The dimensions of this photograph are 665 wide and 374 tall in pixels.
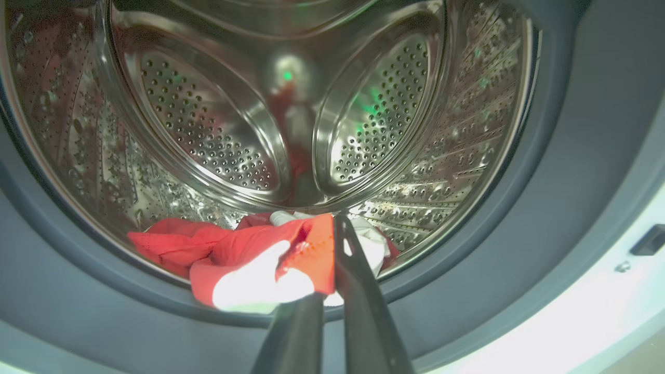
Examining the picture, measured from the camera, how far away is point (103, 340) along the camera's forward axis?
0.509 ft

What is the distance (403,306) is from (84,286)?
0.766 feet

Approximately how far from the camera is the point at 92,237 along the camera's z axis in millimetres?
186

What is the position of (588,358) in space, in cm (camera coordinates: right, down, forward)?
(18.1, 12.4, 16.6)

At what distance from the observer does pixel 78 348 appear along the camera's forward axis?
0.460 ft

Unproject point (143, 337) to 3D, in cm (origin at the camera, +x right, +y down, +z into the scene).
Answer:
(-13.1, 10.8, 17.2)

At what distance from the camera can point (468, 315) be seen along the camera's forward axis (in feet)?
0.54

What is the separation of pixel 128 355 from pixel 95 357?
0.73 inches

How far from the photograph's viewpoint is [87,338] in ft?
0.49

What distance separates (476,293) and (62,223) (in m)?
0.29

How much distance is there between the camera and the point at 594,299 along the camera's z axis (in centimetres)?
13.5

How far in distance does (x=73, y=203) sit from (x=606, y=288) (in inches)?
13.84

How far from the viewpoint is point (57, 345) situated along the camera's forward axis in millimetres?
131

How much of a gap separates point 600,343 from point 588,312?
0.04 metres

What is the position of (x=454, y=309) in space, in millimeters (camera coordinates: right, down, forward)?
(85, 88, 174)

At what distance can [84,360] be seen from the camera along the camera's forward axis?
138 millimetres

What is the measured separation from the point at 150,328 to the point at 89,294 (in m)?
0.05

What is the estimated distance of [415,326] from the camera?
0.19m
